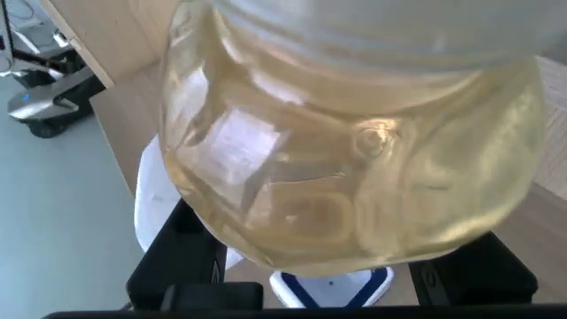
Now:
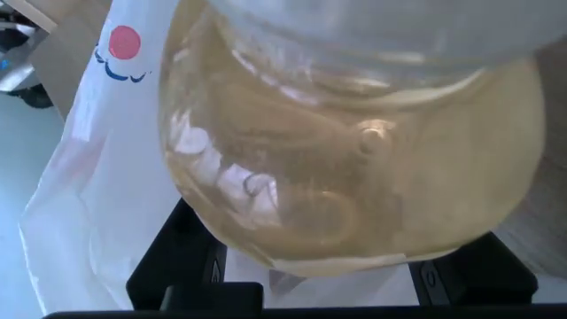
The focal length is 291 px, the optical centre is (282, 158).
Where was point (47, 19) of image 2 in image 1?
[108, 81]
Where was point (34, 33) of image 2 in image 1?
[61, 77]
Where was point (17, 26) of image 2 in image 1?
[49, 70]
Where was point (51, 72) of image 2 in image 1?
[103, 112]
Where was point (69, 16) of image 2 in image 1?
[122, 81]
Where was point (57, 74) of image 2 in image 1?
[107, 114]
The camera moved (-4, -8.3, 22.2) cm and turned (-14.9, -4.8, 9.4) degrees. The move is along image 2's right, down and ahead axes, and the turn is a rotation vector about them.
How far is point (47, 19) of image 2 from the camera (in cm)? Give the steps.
Match in image 1: (108, 81)
Lens distortion: small
Without the rotation = (108, 81) rotated by (14.9, 4.8, -9.4) degrees = (108, 29)
Parallax in x = 108 - 47 = 61 px
Pixels from centre = 108 - 282 = -174 px
Depth = (focal length · move right - pixels from centre · move ahead) / parallax = (291 · (-4) - (-174) · 22.2) / 61 = (-1164 - (-3862.8)) / 61 = 2698.8 / 61 = 44.2 cm
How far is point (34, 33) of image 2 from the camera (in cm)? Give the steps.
Match in image 1: (61, 77)
Lens distortion: small
Without the rotation = (61, 77) rotated by (14.9, 4.8, -9.4) degrees = (63, 34)
Parallax in x = 63 - 34 = 29 px
Pixels from centre = 63 - 282 = -219 px
Depth = (focal length · move right - pixels from centre · move ahead) / parallax = (291 · (-4) - (-219) · 22.2) / 29 = (-1164 - (-4861.8)) / 29 = 3697.8 / 29 = 127.5 cm
